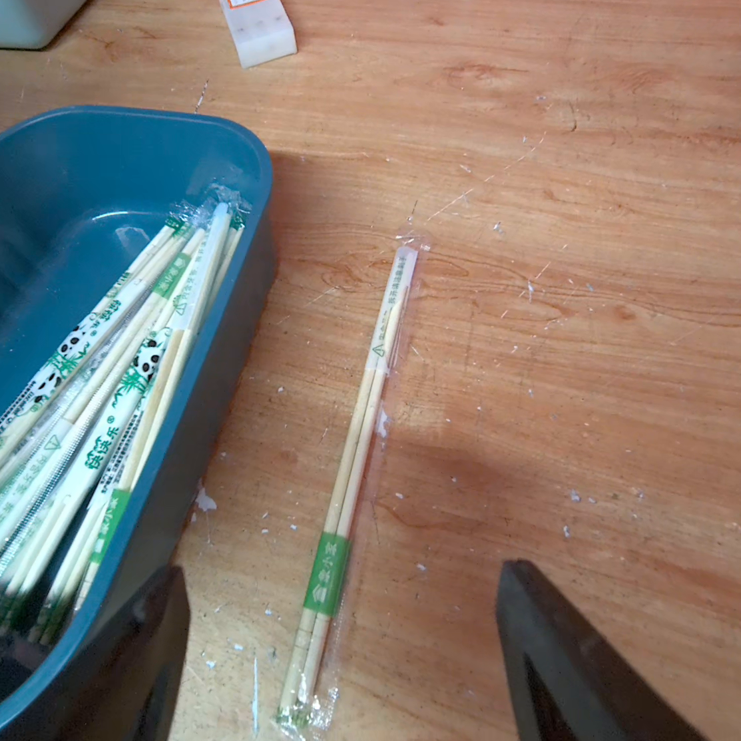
<question>does the gripper need to shift right to line up with the small white block
Answer yes or no.</question>
<answer>no</answer>
<question>if the hand moves 90 centimetres straight ahead, does it still fall short of the small white block
Answer yes or no.</question>
<answer>no</answer>
